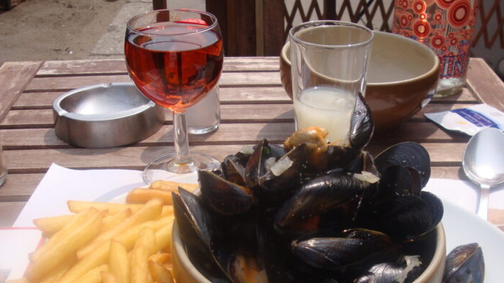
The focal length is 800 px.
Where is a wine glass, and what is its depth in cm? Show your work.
Position in the image: (176, 74)
Edges: (171, 11), (181, 172)
Apparent size = √((181 − 171)² + (172 − 11)²) = 161 px
Actual size ≈ 13.0 cm
Distance from the camera = focal length × actual size ÷ apparent size = 800 × 13.0 ÷ 161 = 64.6 cm
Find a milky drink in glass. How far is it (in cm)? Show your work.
Position in the image: (329, 74)
Edges: (329, 141), (333, 21)
Apparent size = √((333 − 329)² + (141 − 21)²) = 120 px
Actual size ≈ 10.1 cm
Distance from the camera = focal length × actual size ÷ apparent size = 800 × 10.1 ÷ 120 = 67.3 cm
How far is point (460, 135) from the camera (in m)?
0.759
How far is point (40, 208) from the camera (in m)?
0.621
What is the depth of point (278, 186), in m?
0.451
